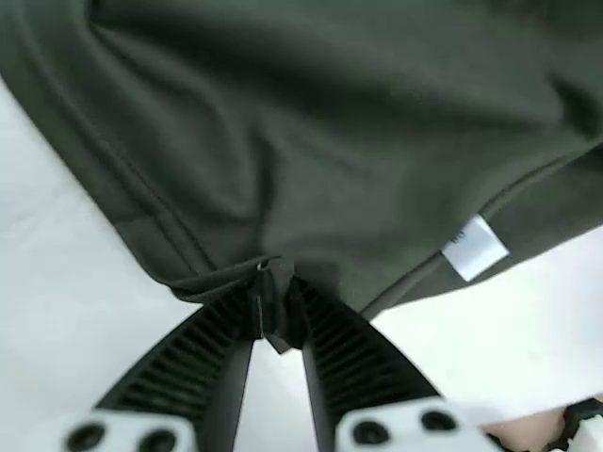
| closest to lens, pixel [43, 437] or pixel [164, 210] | pixel [43, 437] |
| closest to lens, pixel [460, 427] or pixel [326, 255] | pixel [460, 427] |
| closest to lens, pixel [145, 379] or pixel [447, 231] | pixel [145, 379] |
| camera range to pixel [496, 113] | 0.145 m |
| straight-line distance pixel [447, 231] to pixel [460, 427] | 0.101 m |
